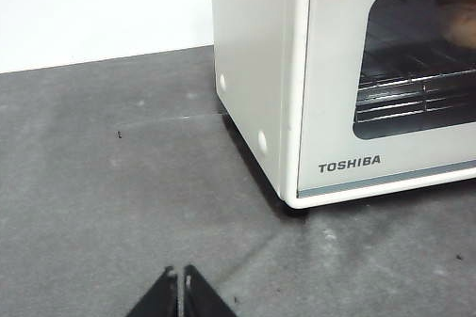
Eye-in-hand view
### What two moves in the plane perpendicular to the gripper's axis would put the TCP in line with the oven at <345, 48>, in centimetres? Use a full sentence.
To line the gripper up with the oven at <345, 48> in its own frame, it should move 8.8 centimetres right and 5.5 centimetres up.

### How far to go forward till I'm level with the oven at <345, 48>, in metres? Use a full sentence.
The along-axis distance from the fingertips to the oven at <345, 48> works out to 0.125 metres.

